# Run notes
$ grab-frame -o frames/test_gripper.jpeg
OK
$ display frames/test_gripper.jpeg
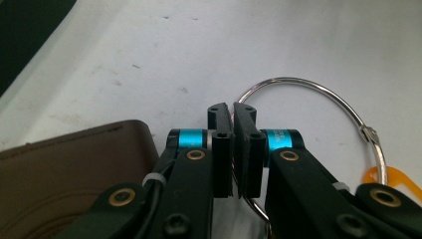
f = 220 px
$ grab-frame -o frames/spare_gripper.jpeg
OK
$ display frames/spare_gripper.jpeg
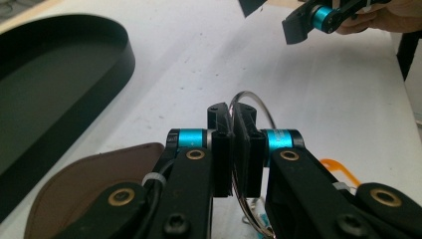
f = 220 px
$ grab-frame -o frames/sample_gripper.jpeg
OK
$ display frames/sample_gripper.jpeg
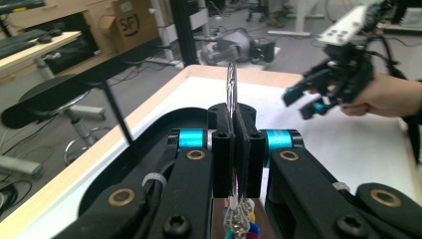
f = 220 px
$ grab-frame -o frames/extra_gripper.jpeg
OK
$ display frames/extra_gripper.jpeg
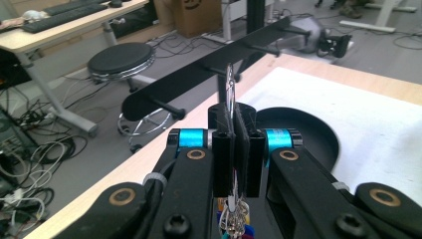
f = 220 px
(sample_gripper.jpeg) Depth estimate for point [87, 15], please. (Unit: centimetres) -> Roughly 231.6 centimetres
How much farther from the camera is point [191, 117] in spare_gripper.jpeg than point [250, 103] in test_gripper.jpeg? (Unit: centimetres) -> 7.9 centimetres
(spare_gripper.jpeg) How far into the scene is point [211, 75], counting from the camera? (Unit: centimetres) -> Roughly 24.2 centimetres
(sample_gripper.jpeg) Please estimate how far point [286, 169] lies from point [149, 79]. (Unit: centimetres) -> Roughly 218.1 centimetres
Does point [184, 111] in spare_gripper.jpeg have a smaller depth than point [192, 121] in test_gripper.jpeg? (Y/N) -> N
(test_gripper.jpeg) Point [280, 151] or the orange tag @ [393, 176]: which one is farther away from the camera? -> The orange tag @ [393, 176]
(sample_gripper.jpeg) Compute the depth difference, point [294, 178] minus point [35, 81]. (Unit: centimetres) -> Roughly -146.5 centimetres
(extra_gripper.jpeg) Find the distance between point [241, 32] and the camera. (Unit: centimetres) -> Roughly 236.1 centimetres
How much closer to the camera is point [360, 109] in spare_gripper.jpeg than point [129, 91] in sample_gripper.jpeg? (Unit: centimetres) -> 174.9 centimetres
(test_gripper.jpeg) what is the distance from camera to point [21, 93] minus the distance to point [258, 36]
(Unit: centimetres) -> Roughly -2.7 centimetres
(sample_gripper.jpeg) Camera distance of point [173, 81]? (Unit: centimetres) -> Roughly 68.3 centimetres
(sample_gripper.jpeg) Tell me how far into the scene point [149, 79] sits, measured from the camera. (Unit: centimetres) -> Roughly 211.9 centimetres
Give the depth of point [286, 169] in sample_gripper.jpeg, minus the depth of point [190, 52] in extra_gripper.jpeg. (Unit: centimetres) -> -209.6 centimetres
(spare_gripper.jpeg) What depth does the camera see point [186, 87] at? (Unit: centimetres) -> Roughly 23.0 centimetres
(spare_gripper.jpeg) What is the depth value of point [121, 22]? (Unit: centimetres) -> Roughly 32.6 centimetres
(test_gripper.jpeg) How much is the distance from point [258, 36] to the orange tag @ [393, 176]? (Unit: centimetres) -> Roughly 11.3 centimetres
